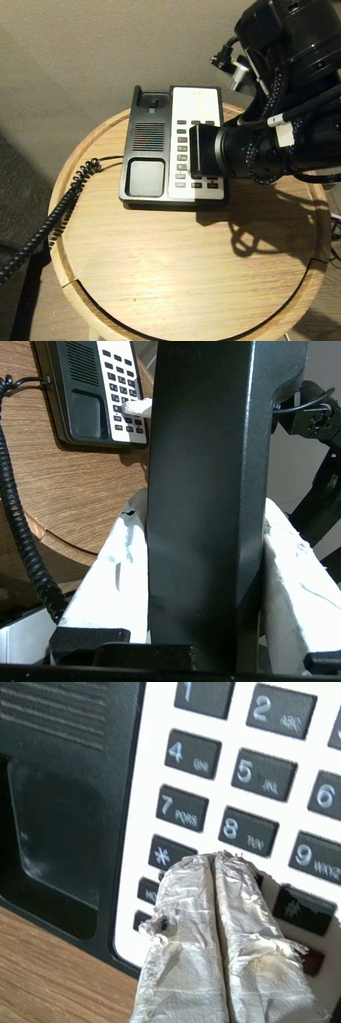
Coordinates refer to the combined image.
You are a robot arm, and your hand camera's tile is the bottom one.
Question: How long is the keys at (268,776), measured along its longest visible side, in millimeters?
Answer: 14 millimeters.

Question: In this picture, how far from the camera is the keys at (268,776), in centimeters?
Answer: 10.3 centimeters.

